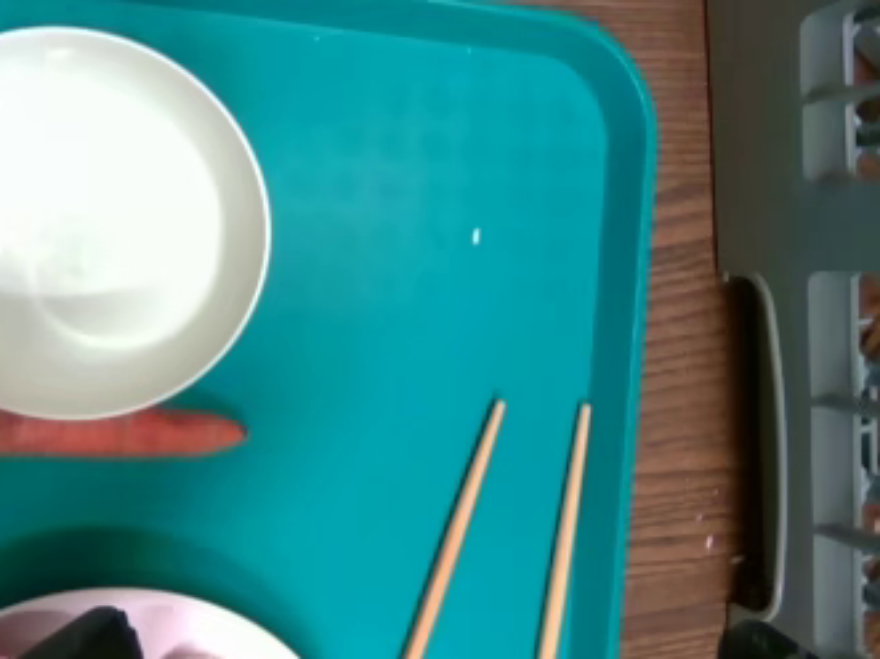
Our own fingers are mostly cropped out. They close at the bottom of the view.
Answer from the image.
fingers to the teal tray at pixel (442, 115) forward along the approach axis (mm):
274
left/right shift for the white bowl at pixel (65, 197) (mm; use signs: + is right):
-125
forward distance from fingertips along the gripper's axis to the white bowl at pixel (65, 197) (mm):
217
end effector tip to the plate at pixel (182, 625) distance (mm):
246
tool-frame up/down offset to the teal tray at pixel (442, 115) (mm; positive means down):
-5
